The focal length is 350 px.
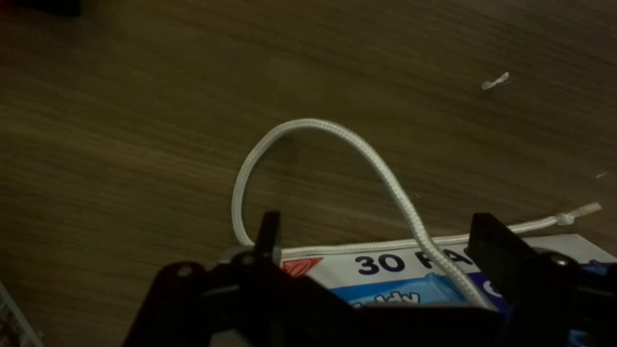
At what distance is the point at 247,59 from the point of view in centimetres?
20.7

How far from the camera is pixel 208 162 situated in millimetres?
230

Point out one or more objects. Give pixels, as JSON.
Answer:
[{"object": "rope", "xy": [385, 173]}]

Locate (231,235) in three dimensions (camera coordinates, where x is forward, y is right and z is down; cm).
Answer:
(25.4, -5.6, 4.3)

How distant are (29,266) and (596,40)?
403 mm

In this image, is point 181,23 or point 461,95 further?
point 461,95

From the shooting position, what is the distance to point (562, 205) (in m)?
0.272

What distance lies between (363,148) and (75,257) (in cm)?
21.2

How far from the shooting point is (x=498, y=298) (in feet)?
0.690

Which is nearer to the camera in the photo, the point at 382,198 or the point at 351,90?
the point at 351,90

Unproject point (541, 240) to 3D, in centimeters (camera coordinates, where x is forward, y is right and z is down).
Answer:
(27.0, 17.6, 4.9)

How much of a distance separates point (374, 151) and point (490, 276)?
113 millimetres

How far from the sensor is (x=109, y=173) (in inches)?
8.86

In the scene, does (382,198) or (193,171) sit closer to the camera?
(193,171)

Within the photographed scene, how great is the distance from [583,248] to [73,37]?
0.359 meters

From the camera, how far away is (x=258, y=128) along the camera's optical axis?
224mm

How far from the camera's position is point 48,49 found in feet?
0.636

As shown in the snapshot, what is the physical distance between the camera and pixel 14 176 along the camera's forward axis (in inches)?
8.62
